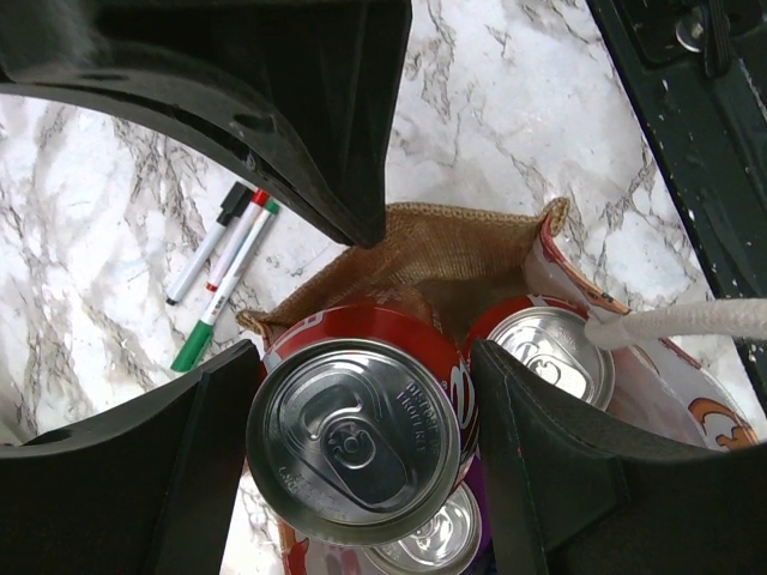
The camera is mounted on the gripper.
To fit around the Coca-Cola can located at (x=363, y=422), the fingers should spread 0.06 m.
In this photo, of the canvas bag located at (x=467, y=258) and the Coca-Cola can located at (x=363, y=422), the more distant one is the canvas bag.
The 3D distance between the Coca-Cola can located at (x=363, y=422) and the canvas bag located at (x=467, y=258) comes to 0.15 m.
